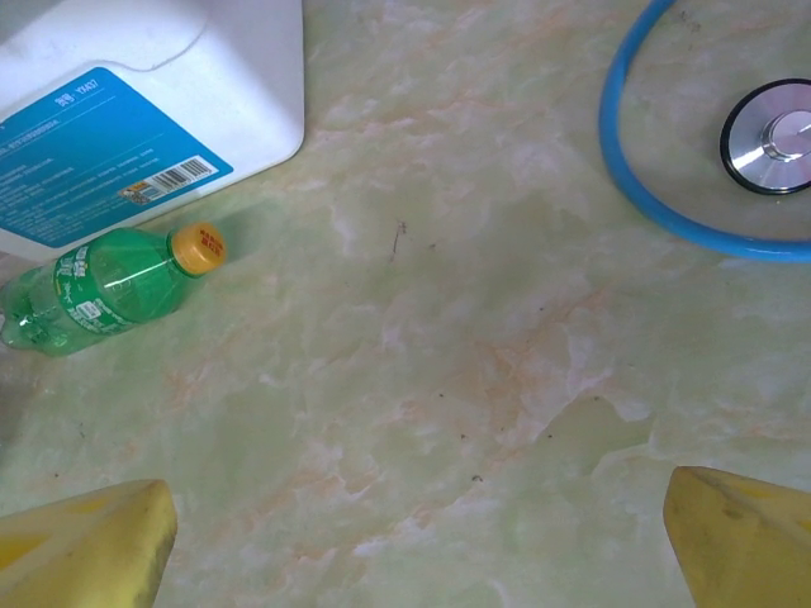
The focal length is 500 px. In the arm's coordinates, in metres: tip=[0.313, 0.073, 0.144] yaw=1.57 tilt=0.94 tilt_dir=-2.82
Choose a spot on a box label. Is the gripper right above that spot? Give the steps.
Box label: at (91, 157)
Spot straight below the gripper: (547, 514)
Gap right in the image ≈ -0.234 m
Gap up in the image ≈ 0.211 m
Image right, in the arm's axes = (cos(yaw), sin(yaw)) = (cos(1.57), sin(1.57)) = (0.001, 1.000)
Image up, in the arm's axes = (-sin(yaw), cos(yaw)) = (-1.000, 0.001)
Move = gap right * image right + gap up * image up = -0.234 * (0.001, 1.000) + 0.211 * (-1.000, 0.001) = (-0.211, -0.234) m
New position = tip + move = (0.313, 0.073) + (-0.211, -0.234) = (0.102, -0.161) m
Length of the move = sqrt((-0.211)^2 + (-0.234)^2) = 0.315 m
Lined up (within 0.02 m)? 0.315 >= 0.02, so no
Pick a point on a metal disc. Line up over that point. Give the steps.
Metal disc: at (767, 129)
Spot straight below the gripper: (547, 514)
Gap right in the image ≈ 0.113 m
Gap up in the image ≈ 0.139 m
Image right, in the arm's axes = (cos(yaw), sin(yaw)) = (cos(1.57), sin(1.57)) = (0.001, 1.000)
Image up, in the arm's axes = (-sin(yaw), cos(yaw)) = (-1.000, 0.001)
Move = gap right * image right + gap up * image up = 0.113 * (0.001, 1.000) + 0.139 * (-1.000, 0.001) = (-0.139, 0.113) m
New position = tip + move = (0.313, 0.073) + (-0.139, 0.113) = (0.174, 0.186) m
Length of the move = sqrt((-0.139)^2 + 0.113^2) = 0.179 m
Lined up before the move (within 0.02 m)? 0.179 >= 0.02, so no
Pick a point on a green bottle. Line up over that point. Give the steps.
Green bottle: at (131, 278)
Spot straight below the gripper: (547, 514)
Gap right in the image ≈ -0.217 m
Gap up in the image ≈ 0.137 m
Image right, in the arm's axes = (cos(yaw), sin(yaw)) = (cos(1.57), sin(1.57)) = (0.001, 1.000)
Image up, in the arm's axes = (-sin(yaw), cos(yaw)) = (-1.000, 0.001)
Move = gap right * image right + gap up * image up = -0.217 * (0.001, 1.000) + 0.137 * (-1.000, 0.001) = (-0.137, -0.217) m
New position = tip + move = (0.313, 0.073) + (-0.137, -0.217) = (0.176, -0.144) m
Length of the move = sqrt((-0.137)^2 + (-0.217)^2) = 0.257 m
Lined up before the move (within 0.02 m)? 0.257 >= 0.02, so no
